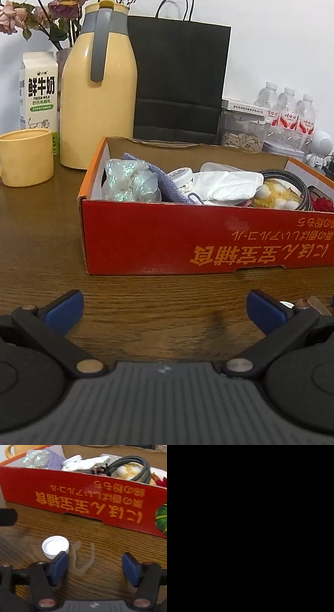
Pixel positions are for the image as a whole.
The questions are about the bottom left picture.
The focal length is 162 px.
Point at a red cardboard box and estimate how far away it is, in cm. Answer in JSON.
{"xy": [106, 502], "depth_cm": 19.5}
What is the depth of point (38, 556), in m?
0.171
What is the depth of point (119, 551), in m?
0.181
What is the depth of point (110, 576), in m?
0.153
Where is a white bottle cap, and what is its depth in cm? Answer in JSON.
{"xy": [56, 546], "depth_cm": 17.3}
